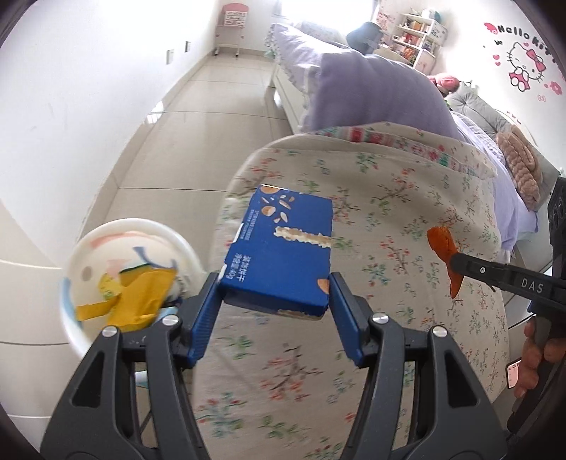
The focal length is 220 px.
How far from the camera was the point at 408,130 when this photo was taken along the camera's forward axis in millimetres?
235

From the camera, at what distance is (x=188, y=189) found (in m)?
0.675

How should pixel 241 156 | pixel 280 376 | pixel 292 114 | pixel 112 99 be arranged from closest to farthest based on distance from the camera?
1. pixel 280 376
2. pixel 112 99
3. pixel 241 156
4. pixel 292 114

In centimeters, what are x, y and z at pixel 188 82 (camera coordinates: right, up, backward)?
(-63.4, 103.1, -126.9)

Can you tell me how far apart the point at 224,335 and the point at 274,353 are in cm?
4.7

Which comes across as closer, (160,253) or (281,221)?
(281,221)

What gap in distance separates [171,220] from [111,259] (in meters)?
0.361

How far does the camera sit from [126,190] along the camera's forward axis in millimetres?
613

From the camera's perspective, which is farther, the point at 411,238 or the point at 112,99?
the point at 112,99

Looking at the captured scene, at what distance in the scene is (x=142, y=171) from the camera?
675 millimetres

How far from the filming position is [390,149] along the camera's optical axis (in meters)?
0.252

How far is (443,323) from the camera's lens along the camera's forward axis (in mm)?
212

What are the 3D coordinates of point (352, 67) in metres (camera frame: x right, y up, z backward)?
(0.104, 0.207, -0.221)

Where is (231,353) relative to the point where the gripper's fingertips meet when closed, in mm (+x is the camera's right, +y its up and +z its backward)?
(-36, -76, -28)

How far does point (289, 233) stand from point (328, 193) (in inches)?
7.05

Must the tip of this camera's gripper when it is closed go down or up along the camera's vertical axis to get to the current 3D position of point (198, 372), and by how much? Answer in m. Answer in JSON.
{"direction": "down", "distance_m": 0.091}

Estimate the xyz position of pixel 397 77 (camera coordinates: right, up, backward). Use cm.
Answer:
(17.2, 20.3, -21.6)

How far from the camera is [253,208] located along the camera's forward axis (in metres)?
0.138

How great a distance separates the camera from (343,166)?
0.276 m

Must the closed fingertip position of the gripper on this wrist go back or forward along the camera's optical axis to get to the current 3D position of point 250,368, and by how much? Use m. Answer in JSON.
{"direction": "forward", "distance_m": 0.024}

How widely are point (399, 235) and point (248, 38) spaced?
2.952 m

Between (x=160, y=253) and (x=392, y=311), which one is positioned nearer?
(x=392, y=311)

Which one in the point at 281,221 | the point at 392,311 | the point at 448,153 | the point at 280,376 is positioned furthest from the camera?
the point at 448,153

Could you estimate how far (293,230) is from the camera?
0.430 feet

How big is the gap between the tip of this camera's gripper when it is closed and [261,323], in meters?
0.077

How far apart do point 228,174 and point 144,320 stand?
24.99 inches

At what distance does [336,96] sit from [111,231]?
1.100ft
